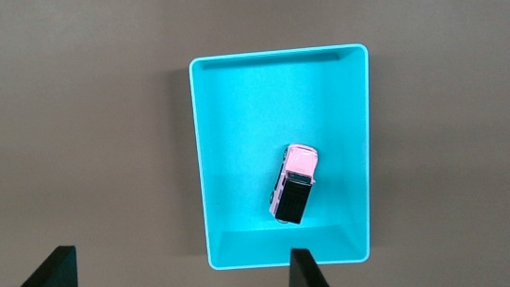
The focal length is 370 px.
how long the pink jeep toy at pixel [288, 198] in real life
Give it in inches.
Looks like 5.0 in.
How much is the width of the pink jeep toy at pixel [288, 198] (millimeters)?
Something like 52 mm.
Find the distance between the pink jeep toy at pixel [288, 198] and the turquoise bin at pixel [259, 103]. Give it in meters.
They're about 0.159 m apart.
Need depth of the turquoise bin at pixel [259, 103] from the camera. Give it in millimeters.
It's about 599 mm away.
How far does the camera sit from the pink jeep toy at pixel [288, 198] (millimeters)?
Roughly 571 mm.
